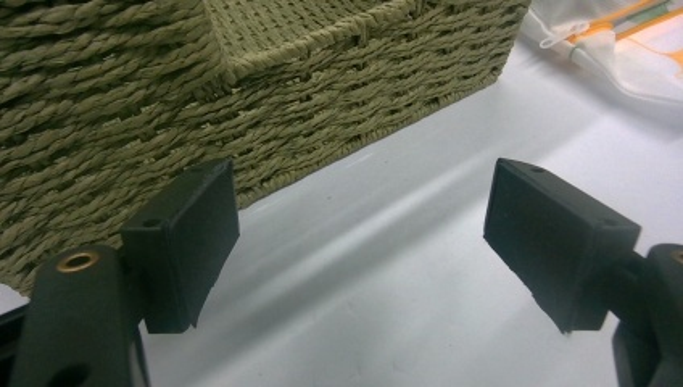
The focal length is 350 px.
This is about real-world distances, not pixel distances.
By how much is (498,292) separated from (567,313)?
67 mm

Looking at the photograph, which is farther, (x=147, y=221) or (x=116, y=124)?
(x=116, y=124)

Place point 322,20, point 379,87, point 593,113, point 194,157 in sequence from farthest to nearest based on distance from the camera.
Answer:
point 322,20 → point 593,113 → point 379,87 → point 194,157

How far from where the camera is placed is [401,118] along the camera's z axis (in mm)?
190

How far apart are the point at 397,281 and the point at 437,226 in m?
0.034

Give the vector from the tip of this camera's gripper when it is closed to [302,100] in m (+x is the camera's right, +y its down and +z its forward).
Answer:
(-0.021, -0.033, 0.034)

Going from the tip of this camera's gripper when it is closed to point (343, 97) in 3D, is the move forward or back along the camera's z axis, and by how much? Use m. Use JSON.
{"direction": "forward", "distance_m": 0.047}

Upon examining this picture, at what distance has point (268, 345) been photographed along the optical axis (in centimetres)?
12.9

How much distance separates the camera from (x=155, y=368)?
0.124 meters

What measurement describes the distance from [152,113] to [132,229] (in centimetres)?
5.5

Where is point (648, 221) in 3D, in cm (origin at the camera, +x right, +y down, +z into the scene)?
(14.2, 1.3, 16.1)

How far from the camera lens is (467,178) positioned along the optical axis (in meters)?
0.177

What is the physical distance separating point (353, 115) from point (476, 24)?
79mm

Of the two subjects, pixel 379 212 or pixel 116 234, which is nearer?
pixel 116 234

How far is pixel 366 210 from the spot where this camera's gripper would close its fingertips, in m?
0.059

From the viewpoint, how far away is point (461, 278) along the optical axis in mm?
145

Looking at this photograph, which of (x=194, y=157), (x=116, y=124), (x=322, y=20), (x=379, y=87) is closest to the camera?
(x=116, y=124)

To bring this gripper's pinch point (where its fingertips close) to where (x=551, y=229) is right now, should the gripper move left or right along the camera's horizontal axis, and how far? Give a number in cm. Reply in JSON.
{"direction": "right", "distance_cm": 4.4}

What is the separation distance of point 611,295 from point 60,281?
10.7cm

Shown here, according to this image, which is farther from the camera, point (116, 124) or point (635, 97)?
point (635, 97)

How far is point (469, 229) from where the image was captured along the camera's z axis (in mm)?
159

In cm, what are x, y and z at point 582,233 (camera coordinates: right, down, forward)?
(5.0, 0.8, 7.2)

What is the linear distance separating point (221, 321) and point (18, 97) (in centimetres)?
9.4

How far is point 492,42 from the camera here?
19.4cm

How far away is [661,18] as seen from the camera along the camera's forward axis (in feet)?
0.849

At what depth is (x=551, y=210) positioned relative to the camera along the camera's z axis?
3.14 inches

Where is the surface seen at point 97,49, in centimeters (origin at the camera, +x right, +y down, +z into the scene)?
(-6.3, -3.7, 8.9)
